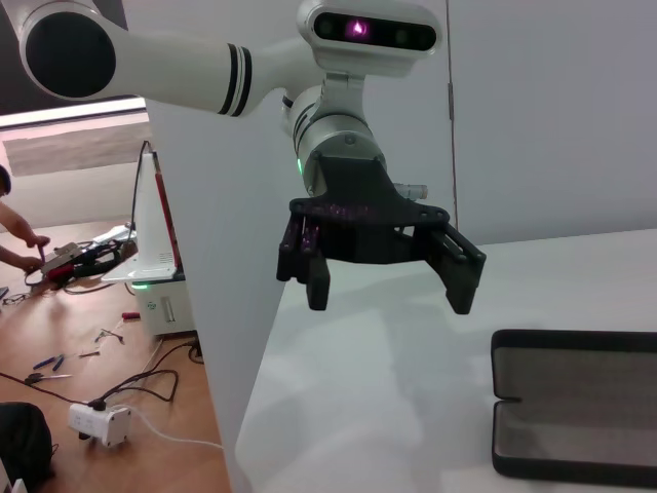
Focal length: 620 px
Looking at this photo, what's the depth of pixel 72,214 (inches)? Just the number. 149
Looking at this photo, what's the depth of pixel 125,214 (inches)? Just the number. 146
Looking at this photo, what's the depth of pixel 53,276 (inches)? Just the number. 118
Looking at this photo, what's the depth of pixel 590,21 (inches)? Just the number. 29
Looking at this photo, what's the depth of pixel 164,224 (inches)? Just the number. 90
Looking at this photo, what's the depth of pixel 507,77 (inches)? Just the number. 30
